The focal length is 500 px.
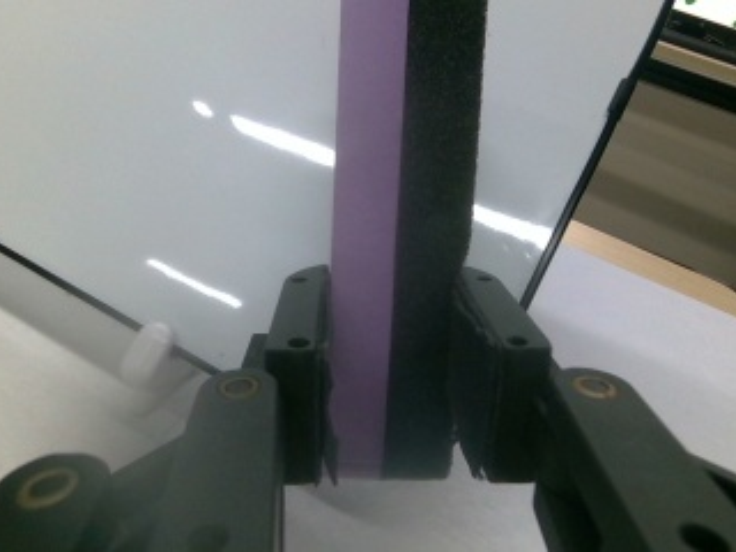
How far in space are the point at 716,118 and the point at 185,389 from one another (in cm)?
143.9

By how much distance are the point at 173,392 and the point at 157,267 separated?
49 millimetres

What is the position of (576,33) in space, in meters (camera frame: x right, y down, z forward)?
(0.070, -0.082, 0.171)

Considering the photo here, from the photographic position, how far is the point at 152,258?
0.176 m

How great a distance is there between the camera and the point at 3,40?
0.643ft

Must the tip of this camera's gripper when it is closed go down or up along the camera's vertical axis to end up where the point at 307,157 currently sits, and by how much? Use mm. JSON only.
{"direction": "up", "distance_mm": 48}

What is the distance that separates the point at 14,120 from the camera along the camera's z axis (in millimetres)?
190

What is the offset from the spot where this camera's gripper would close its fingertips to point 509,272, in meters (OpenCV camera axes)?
(0.042, -0.008, 0.050)

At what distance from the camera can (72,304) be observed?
0.206 metres

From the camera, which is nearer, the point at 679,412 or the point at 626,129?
the point at 679,412

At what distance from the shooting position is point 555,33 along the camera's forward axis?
0.171 m

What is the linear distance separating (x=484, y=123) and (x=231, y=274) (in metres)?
0.100

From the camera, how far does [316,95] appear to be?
0.580 feet

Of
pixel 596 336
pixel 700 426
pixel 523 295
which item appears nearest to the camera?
pixel 523 295

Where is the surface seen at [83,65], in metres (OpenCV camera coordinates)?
(-0.112, -0.083, 0.190)

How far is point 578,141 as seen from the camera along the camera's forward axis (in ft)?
0.543

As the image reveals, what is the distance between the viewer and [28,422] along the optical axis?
163mm

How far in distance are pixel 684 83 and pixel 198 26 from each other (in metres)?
1.235

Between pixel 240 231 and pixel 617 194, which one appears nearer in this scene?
pixel 240 231

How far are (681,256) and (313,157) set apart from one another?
1.528m

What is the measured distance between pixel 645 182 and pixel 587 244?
1061 mm

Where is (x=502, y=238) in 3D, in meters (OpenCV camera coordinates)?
(0.043, -0.012, 0.164)

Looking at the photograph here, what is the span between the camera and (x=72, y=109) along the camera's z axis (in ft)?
0.618

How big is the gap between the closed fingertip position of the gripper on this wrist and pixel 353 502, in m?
0.097

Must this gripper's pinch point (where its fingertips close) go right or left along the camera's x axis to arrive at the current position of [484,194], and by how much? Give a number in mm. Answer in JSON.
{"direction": "right", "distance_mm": 35}

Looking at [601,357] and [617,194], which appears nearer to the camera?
[601,357]

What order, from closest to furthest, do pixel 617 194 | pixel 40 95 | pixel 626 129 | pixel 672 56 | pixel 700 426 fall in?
1. pixel 40 95
2. pixel 700 426
3. pixel 672 56
4. pixel 626 129
5. pixel 617 194
